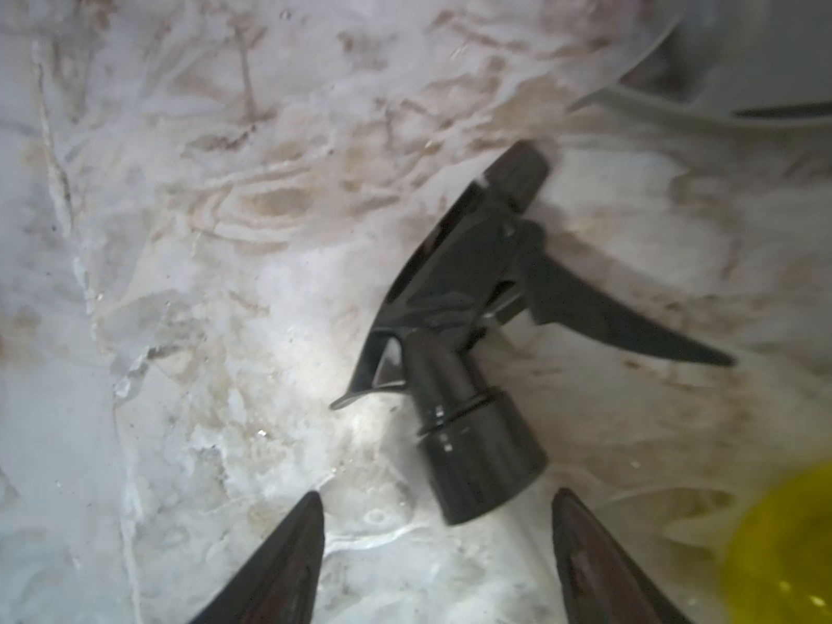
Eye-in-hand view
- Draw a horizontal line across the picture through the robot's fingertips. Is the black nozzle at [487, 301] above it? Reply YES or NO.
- YES.
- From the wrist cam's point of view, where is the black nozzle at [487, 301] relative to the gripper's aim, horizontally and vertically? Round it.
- 0.01 m right and 0.05 m up should do it.
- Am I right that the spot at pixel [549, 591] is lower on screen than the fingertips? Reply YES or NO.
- YES.
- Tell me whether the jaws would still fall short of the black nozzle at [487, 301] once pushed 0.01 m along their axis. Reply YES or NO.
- YES
